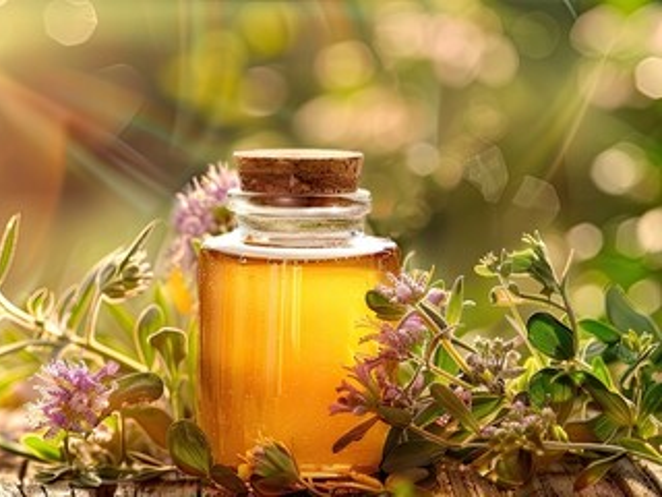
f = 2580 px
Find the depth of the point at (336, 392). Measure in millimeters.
676mm from the camera.
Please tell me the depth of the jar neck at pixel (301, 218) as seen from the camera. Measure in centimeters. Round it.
The jar neck at pixel (301, 218) sits about 67cm away.
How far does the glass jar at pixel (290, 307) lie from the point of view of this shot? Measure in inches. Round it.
Close to 26in.
